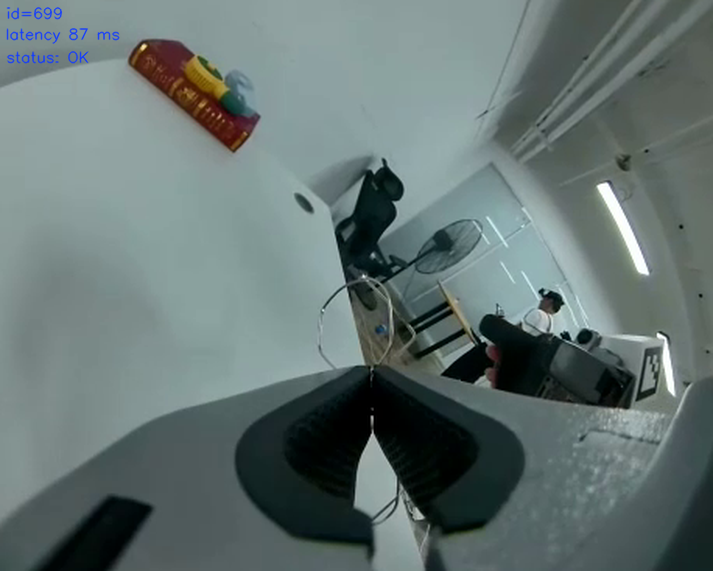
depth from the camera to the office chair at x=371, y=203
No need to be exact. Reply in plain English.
Looking through the camera, the office chair at x=371, y=203 is about 158 centimetres away.
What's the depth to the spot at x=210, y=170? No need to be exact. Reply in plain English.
From the lens, the spot at x=210, y=170 is about 32 centimetres away.
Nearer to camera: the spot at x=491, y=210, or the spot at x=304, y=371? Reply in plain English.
Comparing the spot at x=491, y=210 with the spot at x=304, y=371, the nearer to the camera is the spot at x=304, y=371.
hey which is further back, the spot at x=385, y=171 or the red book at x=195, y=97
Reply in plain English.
Depth comparison of the spot at x=385, y=171 and the red book at x=195, y=97: the farther is the spot at x=385, y=171.
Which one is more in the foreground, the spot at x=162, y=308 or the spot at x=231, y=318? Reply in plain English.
Between the spot at x=162, y=308 and the spot at x=231, y=318, the lens is nearest to the spot at x=162, y=308.
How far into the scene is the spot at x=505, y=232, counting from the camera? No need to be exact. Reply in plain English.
In camera coordinates, the spot at x=505, y=232 has a depth of 301 centimetres.
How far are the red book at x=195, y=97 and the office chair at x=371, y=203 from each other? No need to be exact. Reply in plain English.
The 3D distance between the red book at x=195, y=97 and the office chair at x=371, y=203 comes to 137 centimetres.
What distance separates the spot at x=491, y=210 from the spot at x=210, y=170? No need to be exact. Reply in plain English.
The spot at x=210, y=170 lies at a distance from the spot at x=491, y=210 of about 362 centimetres.
